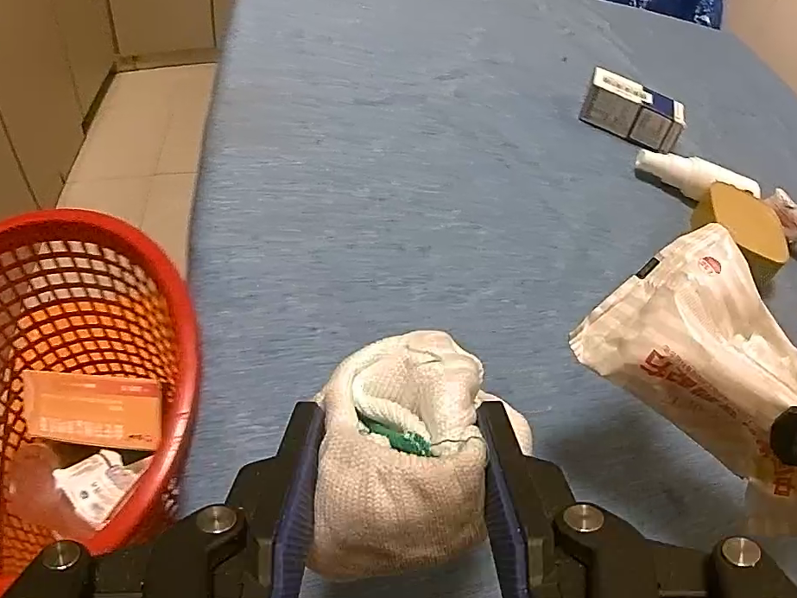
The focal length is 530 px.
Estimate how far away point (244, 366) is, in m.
0.22
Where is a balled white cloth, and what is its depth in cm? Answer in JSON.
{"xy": [391, 510], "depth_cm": 9.3}
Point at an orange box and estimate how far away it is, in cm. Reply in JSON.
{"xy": [117, 412], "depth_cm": 29.6}
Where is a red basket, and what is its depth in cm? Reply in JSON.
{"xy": [55, 291], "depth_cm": 27.9}
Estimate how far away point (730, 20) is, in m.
0.77
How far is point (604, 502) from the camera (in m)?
0.20
